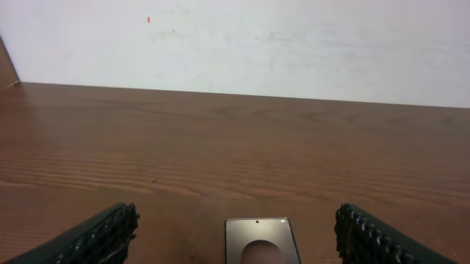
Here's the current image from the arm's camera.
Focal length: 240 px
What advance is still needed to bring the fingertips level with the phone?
10.6 centimeters.
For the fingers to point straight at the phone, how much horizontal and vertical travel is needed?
Right by 2.6 centimeters and down by 14.5 centimeters.
